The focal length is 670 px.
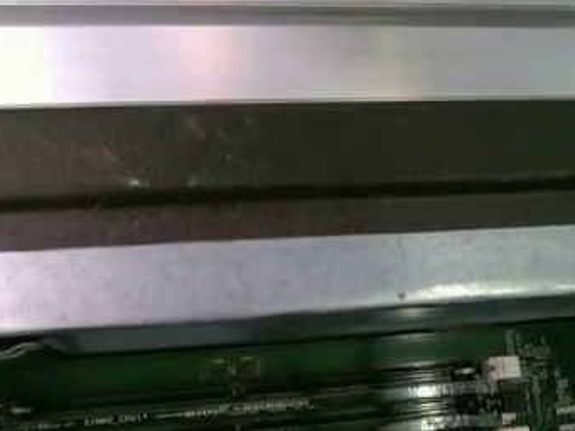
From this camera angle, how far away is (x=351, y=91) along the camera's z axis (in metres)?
0.25

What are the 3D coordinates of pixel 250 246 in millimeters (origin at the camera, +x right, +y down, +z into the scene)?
(-3, 3, 56)

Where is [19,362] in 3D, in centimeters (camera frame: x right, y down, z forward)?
(-7.7, 4.2, 18.8)

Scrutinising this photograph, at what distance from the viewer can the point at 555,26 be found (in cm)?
27.6

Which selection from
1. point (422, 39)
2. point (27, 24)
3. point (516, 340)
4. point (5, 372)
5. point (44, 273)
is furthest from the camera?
point (422, 39)

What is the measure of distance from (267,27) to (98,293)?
0.708 ft

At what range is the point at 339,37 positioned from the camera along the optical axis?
0.26 m

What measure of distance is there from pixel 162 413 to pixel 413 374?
0.252 feet

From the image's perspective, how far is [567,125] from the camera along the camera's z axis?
0.06 metres

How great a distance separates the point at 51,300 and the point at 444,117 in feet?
0.12

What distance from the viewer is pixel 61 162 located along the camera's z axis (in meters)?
0.05

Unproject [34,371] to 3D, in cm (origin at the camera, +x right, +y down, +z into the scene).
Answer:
(-7.2, 4.5, 18.8)

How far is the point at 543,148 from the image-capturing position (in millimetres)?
62

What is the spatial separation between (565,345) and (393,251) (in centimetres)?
18.3

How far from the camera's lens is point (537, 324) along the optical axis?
214 millimetres

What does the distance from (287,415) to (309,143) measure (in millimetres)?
152

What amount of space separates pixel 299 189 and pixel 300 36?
21.0cm

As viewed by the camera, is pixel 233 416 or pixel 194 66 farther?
pixel 194 66

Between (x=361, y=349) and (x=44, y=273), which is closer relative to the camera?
(x=44, y=273)

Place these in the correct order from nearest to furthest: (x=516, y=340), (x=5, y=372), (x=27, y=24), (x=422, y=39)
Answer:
(x=5, y=372)
(x=516, y=340)
(x=27, y=24)
(x=422, y=39)

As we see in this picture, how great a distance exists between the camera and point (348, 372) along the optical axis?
0.20m

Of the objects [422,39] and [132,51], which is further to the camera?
[422,39]

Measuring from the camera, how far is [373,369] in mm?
203
